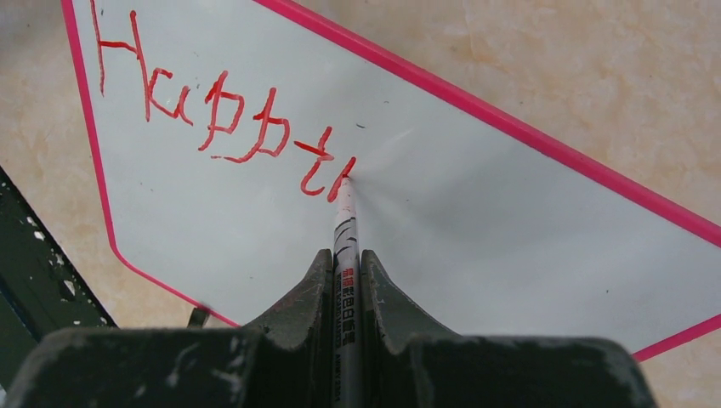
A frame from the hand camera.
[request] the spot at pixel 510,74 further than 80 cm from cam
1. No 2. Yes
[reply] 1.
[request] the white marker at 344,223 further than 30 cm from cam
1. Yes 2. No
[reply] 2.
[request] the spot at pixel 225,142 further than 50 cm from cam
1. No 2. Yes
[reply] 1.
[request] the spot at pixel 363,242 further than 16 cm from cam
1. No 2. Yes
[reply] 2.
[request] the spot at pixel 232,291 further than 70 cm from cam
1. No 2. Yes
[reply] 1.
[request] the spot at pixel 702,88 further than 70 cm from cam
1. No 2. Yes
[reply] 1.
